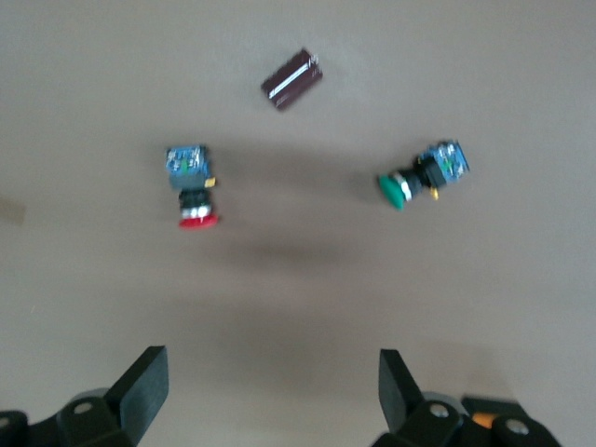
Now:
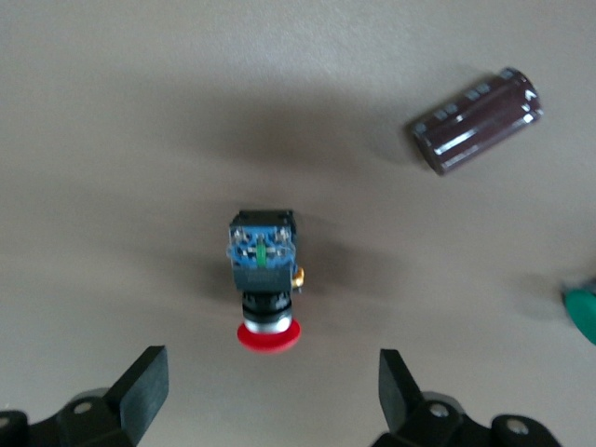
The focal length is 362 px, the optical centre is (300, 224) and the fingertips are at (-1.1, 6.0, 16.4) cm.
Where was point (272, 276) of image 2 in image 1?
[192, 178]
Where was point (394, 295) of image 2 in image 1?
[274, 191]
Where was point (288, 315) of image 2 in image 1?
[205, 204]
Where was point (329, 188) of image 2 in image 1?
[224, 128]
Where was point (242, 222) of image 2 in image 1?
[172, 148]
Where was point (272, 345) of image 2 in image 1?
[198, 224]
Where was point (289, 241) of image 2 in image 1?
[200, 155]
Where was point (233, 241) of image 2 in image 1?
[167, 160]
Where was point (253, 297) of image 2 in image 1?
[183, 195]
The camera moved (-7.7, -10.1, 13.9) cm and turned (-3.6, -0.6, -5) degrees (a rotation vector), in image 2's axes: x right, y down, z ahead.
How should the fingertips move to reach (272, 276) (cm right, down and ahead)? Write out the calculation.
Same point in image 1: (192, 178)
Lens distortion: small
Without the rotation = (192, 178) rotated by (3.6, 0.6, 5) degrees = (200, 146)
Shift in y = 146 - 276 = -130 px
Pixels from centre = 146 - 224 = -78 px
Depth = (focal length * move down - pixels from centre * move ahead) / shift = (362 * (-10.1) - (-78) * 13.9) / (-130) = (-3656.2 - (-1084.2)) / (-130) = -2572 / (-130) = 19.8 cm
Right of the camera = (x - centre x) * depth / focal length = (272 - 300) * 19.8 / 362 = -1.5 cm
Down from the camera = (y - centre y) * depth / focal length = (276 - 224) * 19.8 / 362 = 2.8 cm
Offset = (right, down, depth) - fingertips = (-1.5, 2.8, 19.8) - (-1.1, 6.0, 16.4) = (-0.4, -3.2, 3.4) cm
Would closing now pinch that exact spot? no
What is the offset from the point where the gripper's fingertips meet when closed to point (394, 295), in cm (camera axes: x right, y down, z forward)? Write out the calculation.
Same point in image 1: (274, 191)
Lens distortion: small
Without the rotation = (274, 191) rotated by (3.6, 0.6, 5) degrees = (282, 166)
Shift in y = 166 - 295 = -129 px
Pixels from centre = 166 - 224 = -58 px
Depth = (focal length * move down - pixels from centre * move ahead) / shift = (362 * (-10.1) - (-58) * 13.9) / (-129) = (-3656.2 - (-806.2)) / (-129) = -2850 / (-129) = 22.1 cm
Right of the camera = (x - centre x) * depth / focal length = (394 - 300) * 22.1 / 362 = 5.7 cm
Down from the camera = (y - centre y) * depth / focal length = (295 - 224) * 22.1 / 362 = 4.3 cm
Offset = (right, down, depth) - fingertips = (5.7, 4.3, 22.1) - (-1.1, 6.0, 16.4) = (6.8, -1.7, 5.7) cm
Would closing now pinch that exact spot? no
